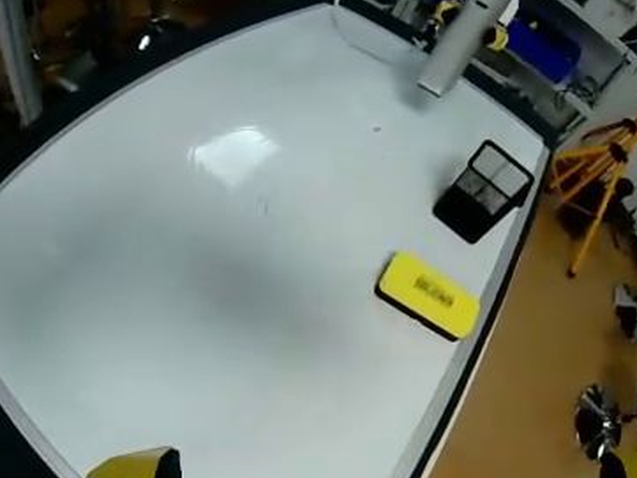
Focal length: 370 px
**Ranking point (x=535, y=32) and point (x=180, y=445) by distance from the camera, which comes out farther?**
Point (x=535, y=32)

**Tell me how far into the scene point (x=468, y=410) sits, measured from the camera. Use m.**
Roughly 1.113 m

**Does point (x=413, y=362) or point (x=565, y=330) sit farther from the camera?**
Point (x=565, y=330)

**Does point (x=528, y=325) lie beyond 3 m of the camera?**
No

**For this image, determine the depth of point (x=230, y=235). Use m.**
Roughly 0.384 m

**Please compute the straight-line distance between point (x=528, y=325) and point (x=535, y=32). Use m.**
Roughly 1.422 m

